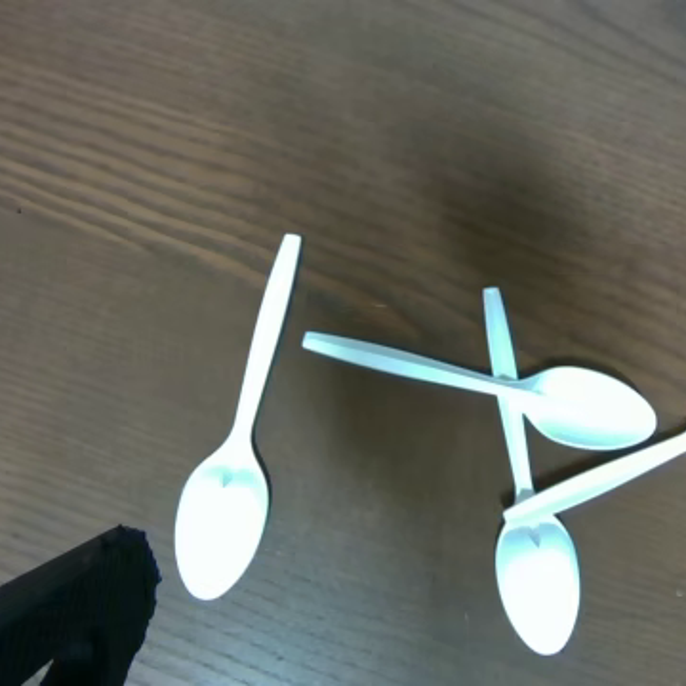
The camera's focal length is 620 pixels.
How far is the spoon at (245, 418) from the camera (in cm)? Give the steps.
Actual size: about 17.1 cm
Edge pixels: (200, 599), (291, 234)
Size in pixels = sqrt((291 - 200)^2 + (599 - 234)^2) = 376 px
Depth = focal length * actual size / size in pixels = 620 * 17.1 / 376 = 28.2 cm
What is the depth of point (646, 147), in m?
0.35
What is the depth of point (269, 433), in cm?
28.2
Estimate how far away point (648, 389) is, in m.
0.31
